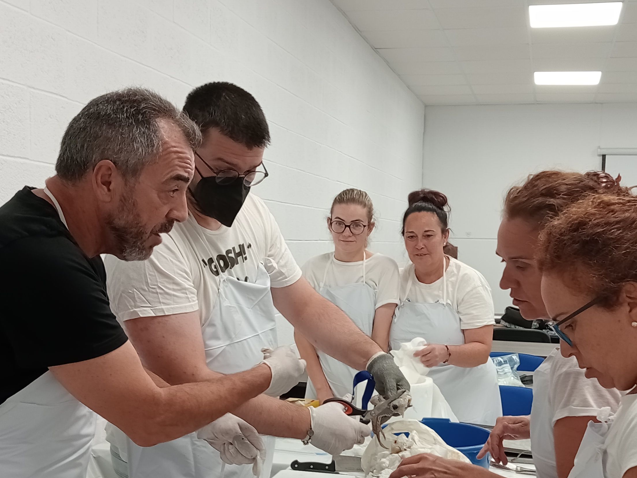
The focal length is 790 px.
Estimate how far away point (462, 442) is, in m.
2.334
